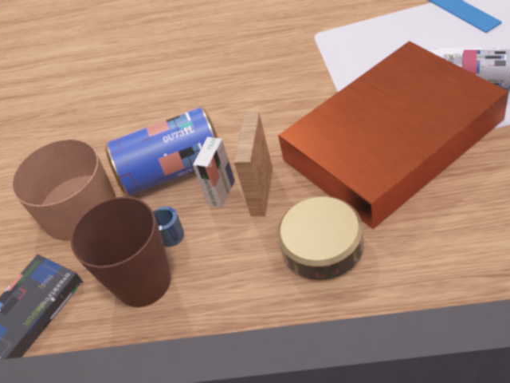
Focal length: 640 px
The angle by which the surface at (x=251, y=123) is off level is 0 deg.
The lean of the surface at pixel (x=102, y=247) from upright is 7 deg.
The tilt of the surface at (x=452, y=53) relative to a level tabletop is 2 deg.
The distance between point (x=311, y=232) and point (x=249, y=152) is 10.1 centimetres.
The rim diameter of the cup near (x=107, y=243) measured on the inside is 7.8 centimetres.
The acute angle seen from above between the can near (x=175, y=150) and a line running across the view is 20 deg.
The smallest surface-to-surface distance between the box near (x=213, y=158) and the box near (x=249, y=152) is 2.5 centimetres.
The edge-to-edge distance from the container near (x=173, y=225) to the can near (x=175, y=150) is 4.6 centimetres.
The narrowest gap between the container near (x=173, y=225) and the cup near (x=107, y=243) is 1.2 centimetres.
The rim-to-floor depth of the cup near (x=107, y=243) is 8.9 centimetres.
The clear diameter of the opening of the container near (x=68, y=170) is 9.4 centimetres.
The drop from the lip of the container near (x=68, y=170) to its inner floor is 6.0 centimetres.
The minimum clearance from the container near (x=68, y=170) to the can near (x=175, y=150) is 0.9 centimetres.
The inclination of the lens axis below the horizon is 49 deg.
